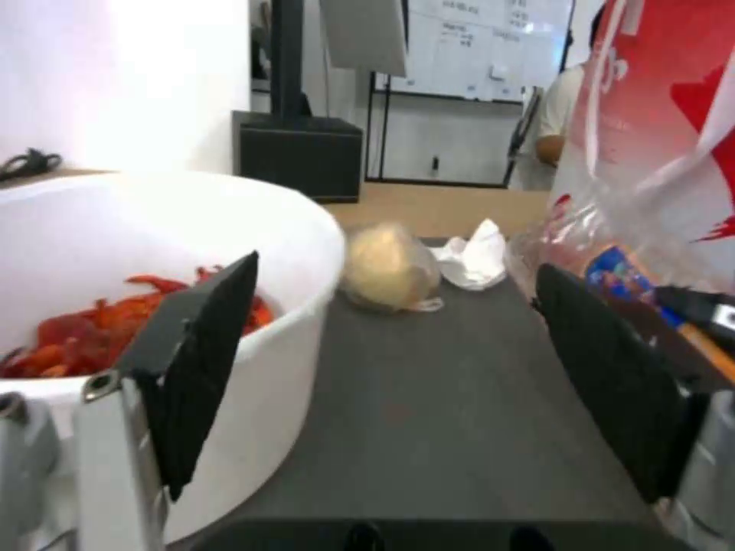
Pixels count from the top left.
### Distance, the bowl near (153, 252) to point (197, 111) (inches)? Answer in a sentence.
Point (197, 111) lies at a distance from the bowl near (153, 252) of about 17.1 in.

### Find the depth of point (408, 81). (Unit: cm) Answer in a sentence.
Along the camera's viewing axis, point (408, 81) is 278.1 cm out.

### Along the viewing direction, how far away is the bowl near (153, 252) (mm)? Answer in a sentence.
The bowl near (153, 252) has a depth from the camera of 300 mm.

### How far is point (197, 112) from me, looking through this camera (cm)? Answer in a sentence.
Looking through the camera, point (197, 112) is about 65.8 cm away.

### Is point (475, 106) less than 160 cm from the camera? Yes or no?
No

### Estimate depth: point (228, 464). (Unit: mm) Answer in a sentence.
The estimated depth of point (228, 464) from the camera is 171 mm.

